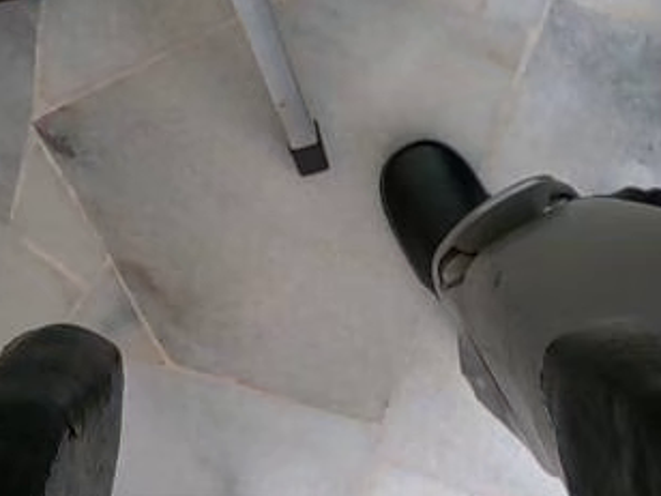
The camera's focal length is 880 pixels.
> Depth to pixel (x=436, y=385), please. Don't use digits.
Sixty-six centimetres
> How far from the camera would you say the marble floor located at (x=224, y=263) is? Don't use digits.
Sixty-five centimetres
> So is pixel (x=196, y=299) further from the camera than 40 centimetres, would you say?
Yes
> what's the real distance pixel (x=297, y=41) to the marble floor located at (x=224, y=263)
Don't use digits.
Seventeen centimetres
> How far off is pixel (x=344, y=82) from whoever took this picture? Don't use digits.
Sixty-three centimetres
